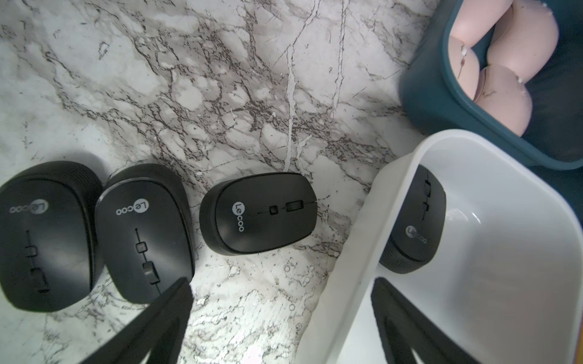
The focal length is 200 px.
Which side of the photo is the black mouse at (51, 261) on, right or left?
Left
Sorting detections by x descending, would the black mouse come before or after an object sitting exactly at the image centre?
After
